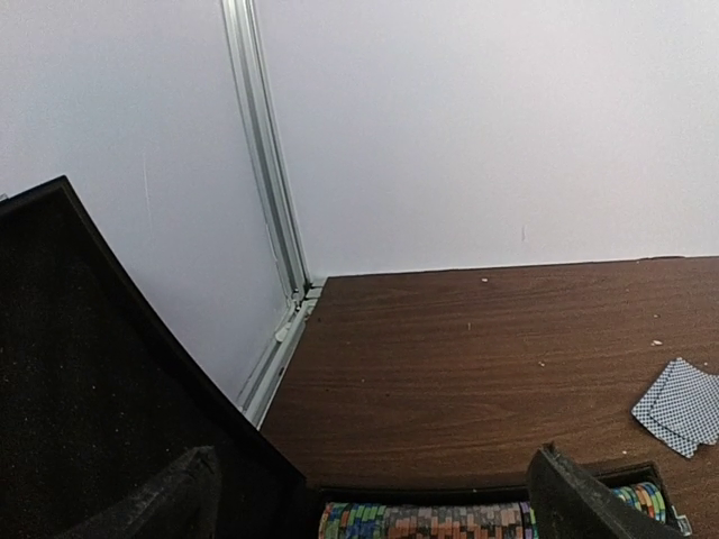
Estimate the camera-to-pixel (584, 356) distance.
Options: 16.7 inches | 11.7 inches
11.7 inches
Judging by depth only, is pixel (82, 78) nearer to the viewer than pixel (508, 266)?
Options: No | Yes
Yes
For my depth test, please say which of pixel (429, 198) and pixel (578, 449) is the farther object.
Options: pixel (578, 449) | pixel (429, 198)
pixel (429, 198)
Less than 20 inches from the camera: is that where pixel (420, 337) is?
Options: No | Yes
Yes
